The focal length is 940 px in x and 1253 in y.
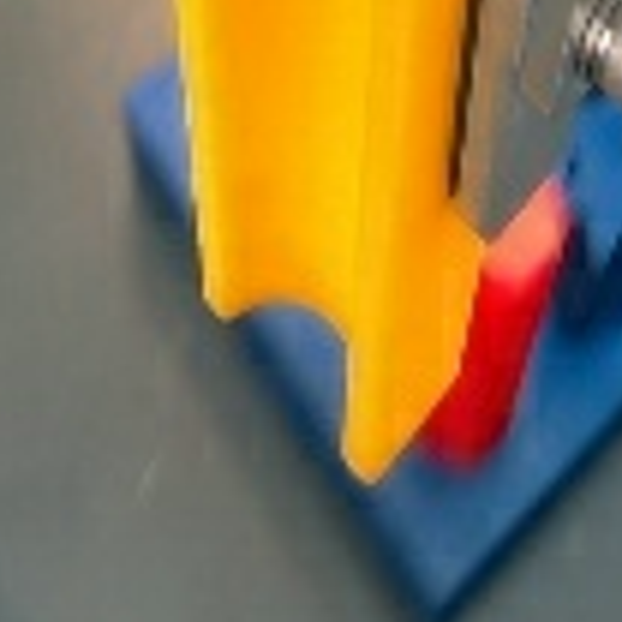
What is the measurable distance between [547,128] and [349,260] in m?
0.06

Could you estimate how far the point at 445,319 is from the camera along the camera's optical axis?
16.6 cm

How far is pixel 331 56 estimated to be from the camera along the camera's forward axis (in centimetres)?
15.0

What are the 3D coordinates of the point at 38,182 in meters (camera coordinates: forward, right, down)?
(0.482, -0.140, -0.050)

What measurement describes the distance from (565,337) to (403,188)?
0.28 meters

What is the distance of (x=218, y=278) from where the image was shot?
187 mm

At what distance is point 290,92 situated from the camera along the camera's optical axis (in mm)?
157

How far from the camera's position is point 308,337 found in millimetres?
391

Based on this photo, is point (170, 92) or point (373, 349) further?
point (170, 92)

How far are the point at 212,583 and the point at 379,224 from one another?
288 mm

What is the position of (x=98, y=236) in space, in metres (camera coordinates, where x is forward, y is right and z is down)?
(0.469, -0.106, -0.029)

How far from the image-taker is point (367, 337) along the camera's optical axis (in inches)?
6.13

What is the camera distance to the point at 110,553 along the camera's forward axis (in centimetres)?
40.8

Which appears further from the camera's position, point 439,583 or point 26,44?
point 26,44

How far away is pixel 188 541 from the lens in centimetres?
41.0

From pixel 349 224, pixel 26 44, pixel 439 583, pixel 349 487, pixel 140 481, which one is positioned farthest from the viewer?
pixel 26 44

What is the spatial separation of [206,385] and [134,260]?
64 mm

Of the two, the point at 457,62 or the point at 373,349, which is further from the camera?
the point at 373,349

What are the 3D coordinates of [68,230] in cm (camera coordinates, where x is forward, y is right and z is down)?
(47.0, -12.1, -3.1)

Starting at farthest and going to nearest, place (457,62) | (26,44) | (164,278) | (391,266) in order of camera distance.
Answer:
(26,44)
(164,278)
(391,266)
(457,62)

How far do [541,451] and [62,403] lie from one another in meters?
0.21

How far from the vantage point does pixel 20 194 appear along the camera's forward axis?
0.48 m

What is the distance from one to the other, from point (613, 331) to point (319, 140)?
0.862 ft
